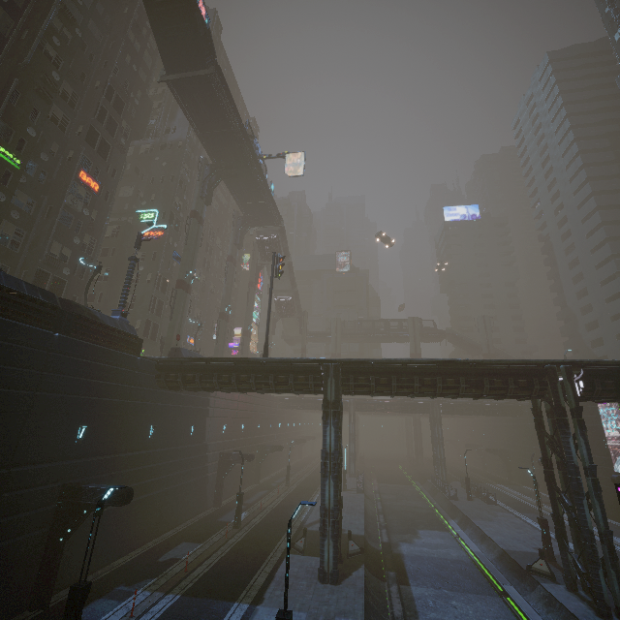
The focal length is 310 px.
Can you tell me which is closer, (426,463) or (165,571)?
(165,571)

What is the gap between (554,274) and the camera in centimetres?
6312

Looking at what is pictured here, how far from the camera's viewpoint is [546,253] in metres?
66.8

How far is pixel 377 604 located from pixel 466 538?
13.5 meters

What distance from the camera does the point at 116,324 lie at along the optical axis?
1989 centimetres

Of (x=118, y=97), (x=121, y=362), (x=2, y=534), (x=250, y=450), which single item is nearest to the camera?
(x=2, y=534)

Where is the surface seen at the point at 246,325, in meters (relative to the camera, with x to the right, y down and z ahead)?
(-10.71, 2.70, 52.31)

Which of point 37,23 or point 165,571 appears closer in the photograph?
point 165,571

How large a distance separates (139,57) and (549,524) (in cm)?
6498

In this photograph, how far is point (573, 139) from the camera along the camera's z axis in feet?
187

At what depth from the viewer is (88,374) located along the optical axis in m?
16.9

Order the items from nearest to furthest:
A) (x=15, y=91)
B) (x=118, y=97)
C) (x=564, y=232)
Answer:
(x=15, y=91)
(x=118, y=97)
(x=564, y=232)

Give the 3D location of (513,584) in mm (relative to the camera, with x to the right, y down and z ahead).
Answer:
(12807, 17248, 19469)

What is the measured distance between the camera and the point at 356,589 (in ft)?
54.0

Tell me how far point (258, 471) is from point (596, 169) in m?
74.0

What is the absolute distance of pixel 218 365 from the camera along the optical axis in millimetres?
21469

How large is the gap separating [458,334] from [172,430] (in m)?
59.5

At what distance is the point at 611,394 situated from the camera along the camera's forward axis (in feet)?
57.7

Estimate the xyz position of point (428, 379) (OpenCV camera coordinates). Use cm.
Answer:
(734, 428, 1917)

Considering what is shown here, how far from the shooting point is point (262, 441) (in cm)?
4516

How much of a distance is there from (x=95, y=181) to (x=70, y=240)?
21.8 feet

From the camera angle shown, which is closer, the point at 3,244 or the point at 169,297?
the point at 3,244

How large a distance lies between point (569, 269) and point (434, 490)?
1884 inches
